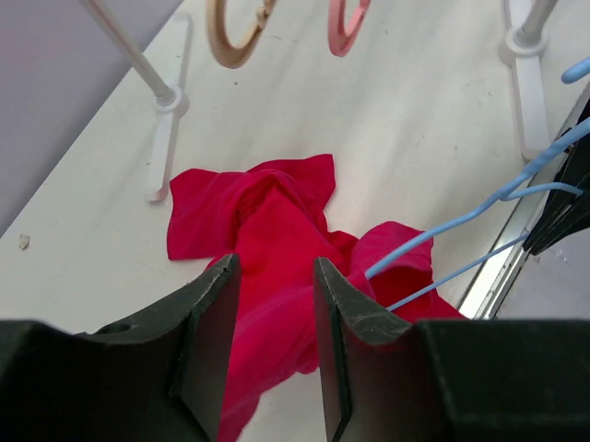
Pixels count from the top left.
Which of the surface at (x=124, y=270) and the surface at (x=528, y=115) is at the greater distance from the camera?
The surface at (x=124, y=270)
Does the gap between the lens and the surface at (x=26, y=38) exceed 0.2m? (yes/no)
Yes
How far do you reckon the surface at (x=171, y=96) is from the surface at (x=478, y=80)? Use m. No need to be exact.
Approximately 0.50m
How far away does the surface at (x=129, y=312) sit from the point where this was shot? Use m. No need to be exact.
Approximately 0.56m
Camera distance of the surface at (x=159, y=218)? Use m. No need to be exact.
Approximately 0.60m
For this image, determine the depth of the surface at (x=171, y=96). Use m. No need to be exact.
Approximately 0.62m
